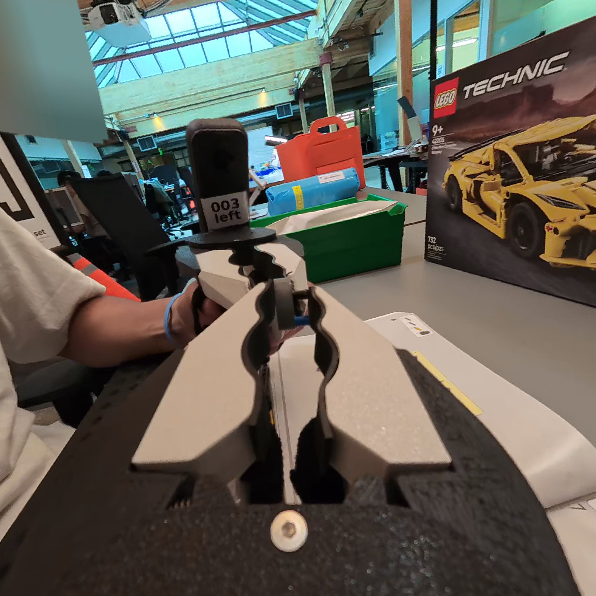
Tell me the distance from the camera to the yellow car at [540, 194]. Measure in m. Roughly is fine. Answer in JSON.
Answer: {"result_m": 0.36}
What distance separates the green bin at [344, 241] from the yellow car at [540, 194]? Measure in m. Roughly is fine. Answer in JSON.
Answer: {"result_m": 0.26}
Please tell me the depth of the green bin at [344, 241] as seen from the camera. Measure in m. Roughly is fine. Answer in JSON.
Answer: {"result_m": 0.53}
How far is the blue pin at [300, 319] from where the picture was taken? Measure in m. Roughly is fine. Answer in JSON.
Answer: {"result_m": 0.14}
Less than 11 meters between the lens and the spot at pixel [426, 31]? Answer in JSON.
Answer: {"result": true}
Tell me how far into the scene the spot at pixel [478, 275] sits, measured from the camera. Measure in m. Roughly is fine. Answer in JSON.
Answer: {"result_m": 0.46}
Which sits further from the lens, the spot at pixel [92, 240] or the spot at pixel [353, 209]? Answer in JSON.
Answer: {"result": "spot at pixel [92, 240]"}
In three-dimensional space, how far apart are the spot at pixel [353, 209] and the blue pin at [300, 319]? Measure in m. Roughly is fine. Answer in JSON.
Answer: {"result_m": 0.42}
